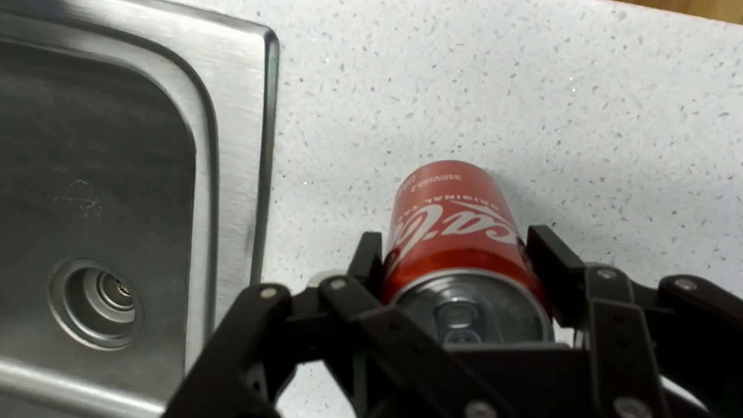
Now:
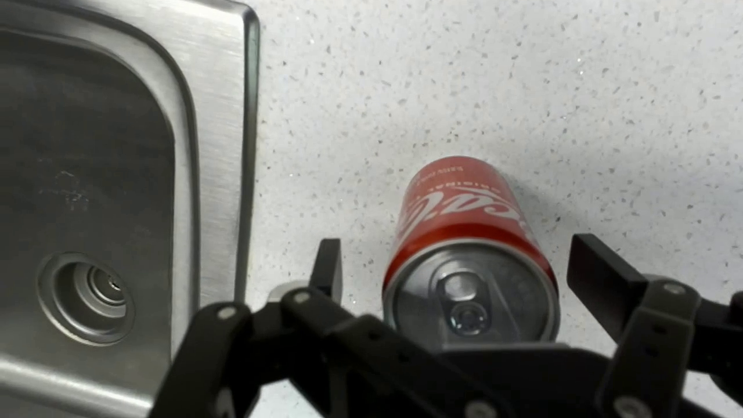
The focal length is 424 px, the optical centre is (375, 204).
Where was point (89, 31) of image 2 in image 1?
[122, 50]
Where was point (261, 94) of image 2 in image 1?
[279, 108]
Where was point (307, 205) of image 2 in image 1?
[319, 211]
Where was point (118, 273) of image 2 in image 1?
[129, 278]
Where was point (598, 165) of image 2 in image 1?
[590, 174]
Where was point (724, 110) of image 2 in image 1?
[703, 124]
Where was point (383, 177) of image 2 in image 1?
[392, 185]
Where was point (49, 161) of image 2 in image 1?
[64, 170]
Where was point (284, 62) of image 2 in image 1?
[301, 79]
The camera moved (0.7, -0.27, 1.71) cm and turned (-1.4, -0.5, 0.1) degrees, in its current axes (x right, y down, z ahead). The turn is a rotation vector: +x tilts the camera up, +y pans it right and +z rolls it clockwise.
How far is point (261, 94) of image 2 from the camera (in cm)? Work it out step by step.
In image 1: (279, 108)
Lens distortion: small
Corrected for the turn = (279, 108) rotated by (1.4, 0.5, -0.1) degrees = (282, 97)
Disparity in x = 282 - 261 = 21 px
Pixels from centre = 282 - 375 = -93 px
Depth = (focal length × move right - pixels from centre × move ahead) / disparity = (424 × 0.7 - (-93) × 1.71) / 21 = (296.8 - (-159.03)) / 21 = 455.83 / 21 = 21.7 cm
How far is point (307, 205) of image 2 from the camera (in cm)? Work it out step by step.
In image 1: (319, 211)
Lens distortion: small
Corrected for the turn = (319, 211) rotated by (1.4, 0.5, -0.1) degrees = (323, 201)
Disparity in x = 323 - 307 = 16 px
Pixels from centre = 323 - 375 = -52 px
Depth = (focal length × move right - pixels from centre × move ahead) / disparity = (424 × 0.7 - (-52) × 1.71) / 16 = (296.8 - (-88.92)) / 16 = 385.72 / 16 = 24.1 cm
